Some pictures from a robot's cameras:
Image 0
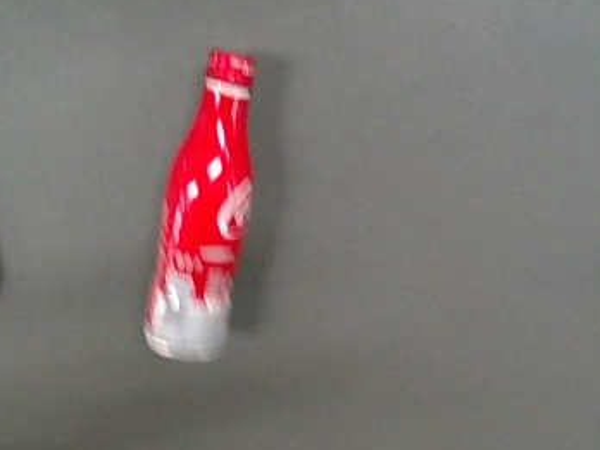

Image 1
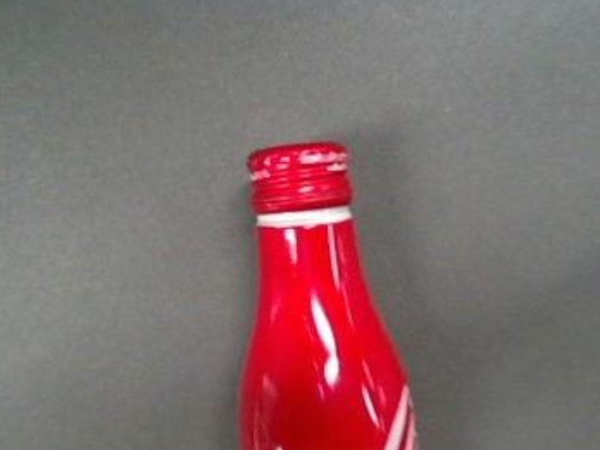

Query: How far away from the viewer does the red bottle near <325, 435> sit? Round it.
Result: 6 inches.
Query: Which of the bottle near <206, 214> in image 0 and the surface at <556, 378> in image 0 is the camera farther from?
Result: The surface at <556, 378> in image 0.
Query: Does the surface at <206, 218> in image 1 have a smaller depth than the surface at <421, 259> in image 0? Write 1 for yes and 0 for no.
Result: 1
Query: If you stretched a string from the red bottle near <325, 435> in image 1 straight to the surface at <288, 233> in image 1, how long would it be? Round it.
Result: 2 inches.
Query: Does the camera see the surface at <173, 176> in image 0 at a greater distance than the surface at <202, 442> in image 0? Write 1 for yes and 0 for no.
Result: 0
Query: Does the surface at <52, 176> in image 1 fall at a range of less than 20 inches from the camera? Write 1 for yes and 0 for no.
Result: 1
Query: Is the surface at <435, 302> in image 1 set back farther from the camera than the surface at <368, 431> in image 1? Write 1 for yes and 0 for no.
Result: 1
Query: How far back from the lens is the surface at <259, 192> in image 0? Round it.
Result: 17 inches.
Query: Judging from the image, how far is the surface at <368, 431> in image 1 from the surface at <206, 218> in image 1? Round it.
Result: 3 inches.
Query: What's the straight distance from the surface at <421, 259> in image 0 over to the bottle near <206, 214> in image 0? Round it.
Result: 6 inches.
